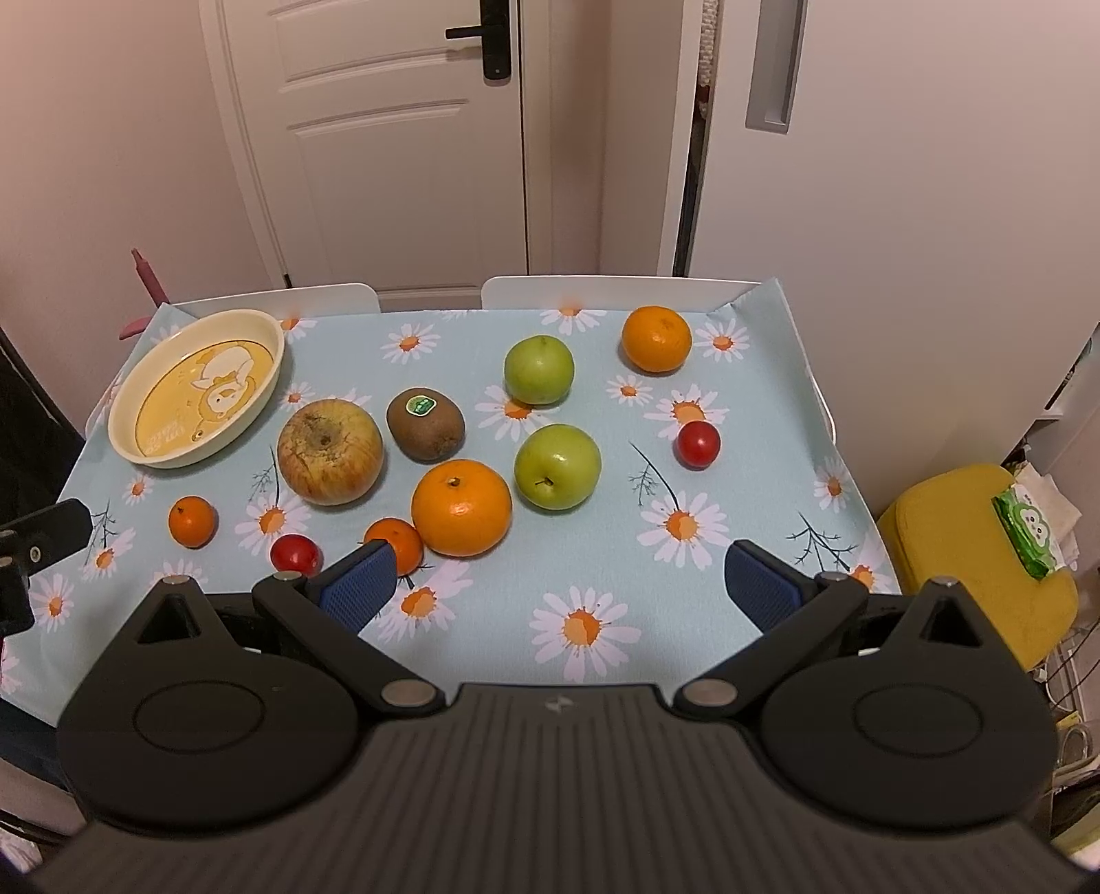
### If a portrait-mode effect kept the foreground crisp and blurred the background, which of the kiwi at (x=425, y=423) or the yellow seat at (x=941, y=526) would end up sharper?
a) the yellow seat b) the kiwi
b

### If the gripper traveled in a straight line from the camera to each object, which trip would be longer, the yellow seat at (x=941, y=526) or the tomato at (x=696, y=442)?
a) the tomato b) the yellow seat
b

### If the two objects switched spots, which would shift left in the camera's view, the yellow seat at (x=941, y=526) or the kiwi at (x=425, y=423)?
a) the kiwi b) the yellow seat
b

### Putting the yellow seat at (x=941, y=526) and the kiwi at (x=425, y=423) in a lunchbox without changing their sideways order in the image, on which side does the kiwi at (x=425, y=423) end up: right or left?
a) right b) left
b

